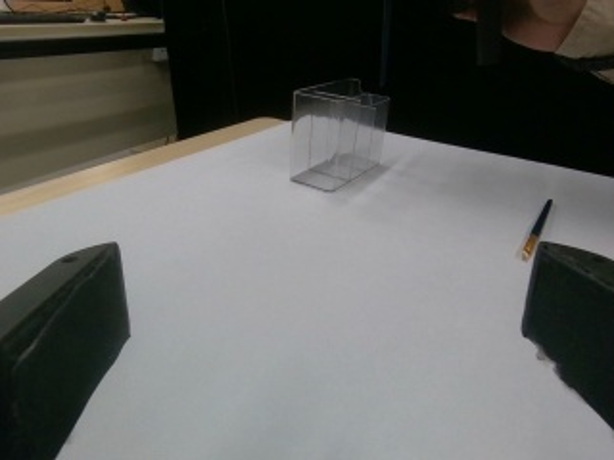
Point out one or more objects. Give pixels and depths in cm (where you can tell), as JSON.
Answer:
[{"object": "pen", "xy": [536, 230], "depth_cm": 40.4}, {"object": "clear box", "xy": [338, 135]}]

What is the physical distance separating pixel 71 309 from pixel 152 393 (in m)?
0.173

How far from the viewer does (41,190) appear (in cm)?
47.2

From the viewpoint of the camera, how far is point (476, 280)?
1.097 ft

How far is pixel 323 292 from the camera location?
0.307 meters

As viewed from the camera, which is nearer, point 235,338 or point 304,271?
point 235,338

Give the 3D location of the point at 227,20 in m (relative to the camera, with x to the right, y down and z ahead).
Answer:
(-0.270, -0.709, 1.388)

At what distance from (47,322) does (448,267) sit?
32.5 cm

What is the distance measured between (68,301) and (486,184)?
1.686ft

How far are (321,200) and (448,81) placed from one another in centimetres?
70.4

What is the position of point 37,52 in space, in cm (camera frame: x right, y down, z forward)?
(-66.8, -44.0, 98.7)

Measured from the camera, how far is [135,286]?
297mm

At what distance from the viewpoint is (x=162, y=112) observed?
1862 mm

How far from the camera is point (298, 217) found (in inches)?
16.08

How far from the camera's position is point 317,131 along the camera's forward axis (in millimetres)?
441

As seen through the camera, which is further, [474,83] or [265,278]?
[474,83]

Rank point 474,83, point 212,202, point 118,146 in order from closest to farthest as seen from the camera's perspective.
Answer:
point 212,202, point 474,83, point 118,146

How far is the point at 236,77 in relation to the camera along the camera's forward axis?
1.483 m
